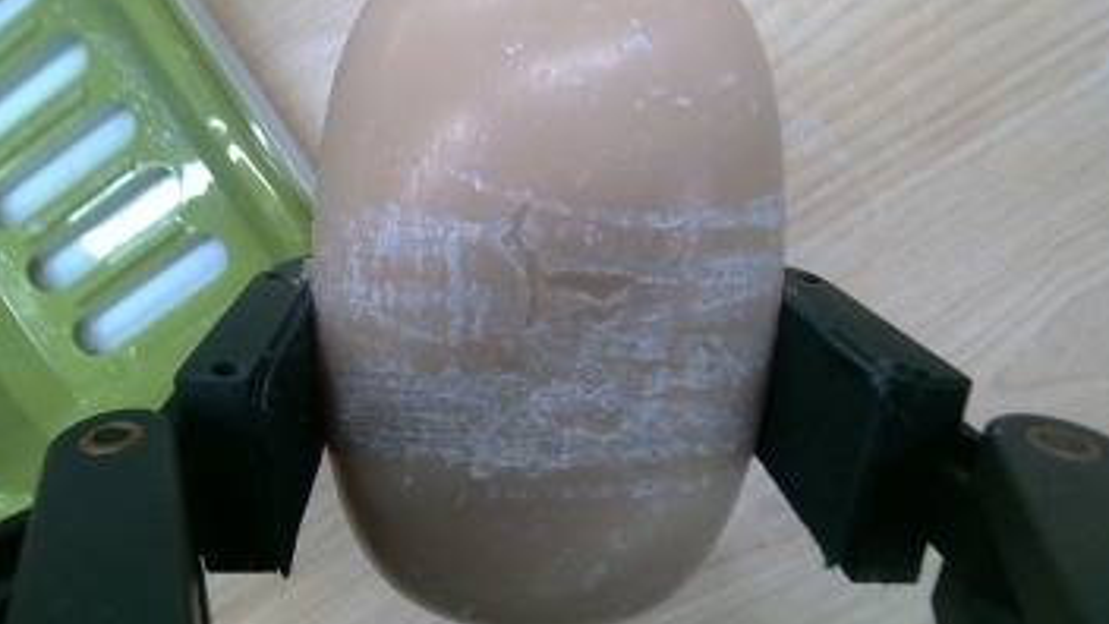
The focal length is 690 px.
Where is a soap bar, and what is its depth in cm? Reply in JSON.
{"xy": [549, 263], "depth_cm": 6.8}
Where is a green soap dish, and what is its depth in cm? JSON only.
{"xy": [51, 171], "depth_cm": 15.2}
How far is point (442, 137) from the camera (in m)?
0.068
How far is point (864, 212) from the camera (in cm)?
15.3
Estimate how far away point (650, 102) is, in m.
0.068
